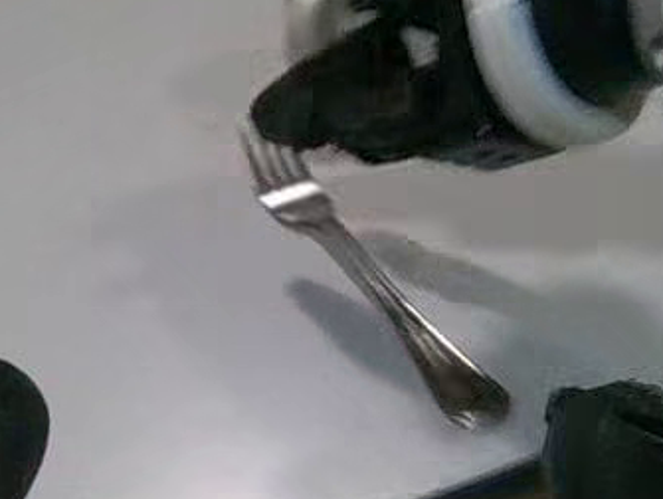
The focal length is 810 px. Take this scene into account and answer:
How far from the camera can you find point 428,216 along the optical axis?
13.78 inches

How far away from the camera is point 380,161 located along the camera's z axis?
25.7 centimetres

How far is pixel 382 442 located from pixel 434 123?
10.3 cm

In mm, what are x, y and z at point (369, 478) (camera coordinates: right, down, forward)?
(12, 72, 250)

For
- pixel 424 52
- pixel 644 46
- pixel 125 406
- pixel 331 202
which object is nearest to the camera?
pixel 644 46

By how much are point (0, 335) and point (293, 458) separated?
0.138 m

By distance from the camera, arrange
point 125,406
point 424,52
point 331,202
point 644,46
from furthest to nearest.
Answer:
point 331,202 → point 125,406 → point 424,52 → point 644,46

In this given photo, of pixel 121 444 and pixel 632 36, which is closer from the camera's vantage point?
pixel 632 36

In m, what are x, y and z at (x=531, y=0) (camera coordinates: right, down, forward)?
(0.044, -0.055, 0.194)

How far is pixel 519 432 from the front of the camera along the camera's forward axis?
0.262 metres

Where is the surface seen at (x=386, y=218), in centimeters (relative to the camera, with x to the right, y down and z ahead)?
(2.3, -1.2, 35.1)

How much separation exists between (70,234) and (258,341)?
12.1 centimetres

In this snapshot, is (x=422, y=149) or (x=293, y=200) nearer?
(x=422, y=149)

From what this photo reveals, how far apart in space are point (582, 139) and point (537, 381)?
101 mm

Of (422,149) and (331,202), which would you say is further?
(331,202)

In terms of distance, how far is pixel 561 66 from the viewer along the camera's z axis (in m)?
0.194

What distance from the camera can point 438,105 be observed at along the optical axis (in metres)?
0.220

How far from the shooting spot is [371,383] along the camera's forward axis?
0.919 ft

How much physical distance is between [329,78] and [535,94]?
74mm

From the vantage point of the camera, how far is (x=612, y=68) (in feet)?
0.619

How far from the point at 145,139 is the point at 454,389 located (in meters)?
0.231

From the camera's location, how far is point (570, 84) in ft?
0.643

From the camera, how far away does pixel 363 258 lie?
327mm
